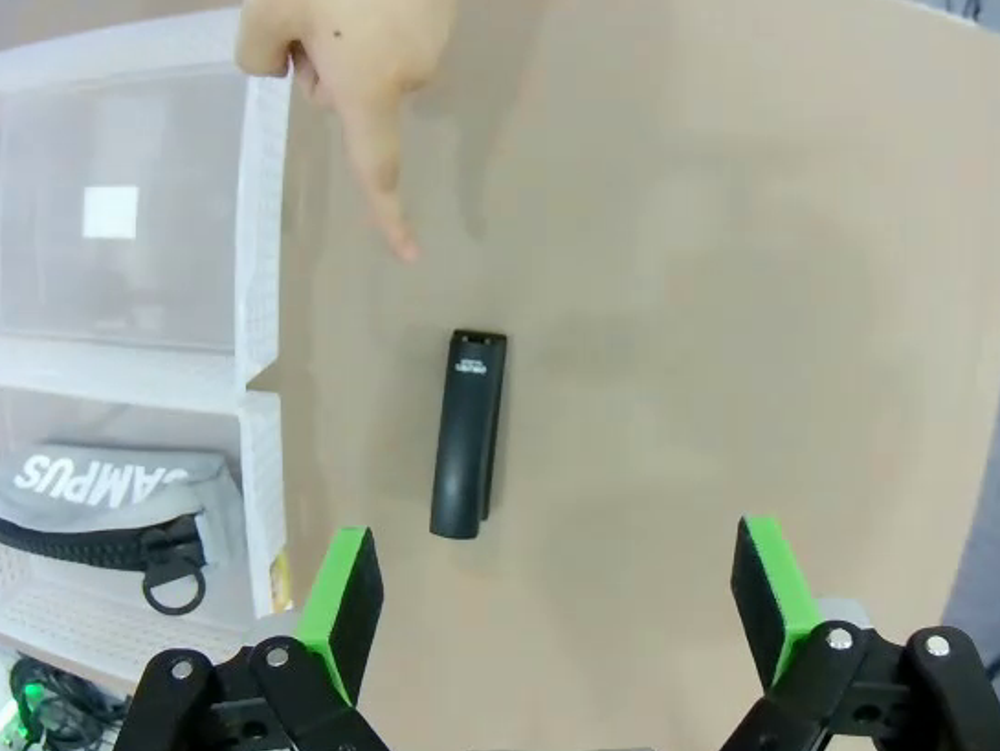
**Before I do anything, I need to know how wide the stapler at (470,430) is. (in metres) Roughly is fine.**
0.03

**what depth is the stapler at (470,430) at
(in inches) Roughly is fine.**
14

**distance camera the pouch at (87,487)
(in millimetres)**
372

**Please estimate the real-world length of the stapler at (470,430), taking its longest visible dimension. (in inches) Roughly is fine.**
5

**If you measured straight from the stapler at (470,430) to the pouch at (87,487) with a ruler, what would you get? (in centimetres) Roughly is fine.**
28

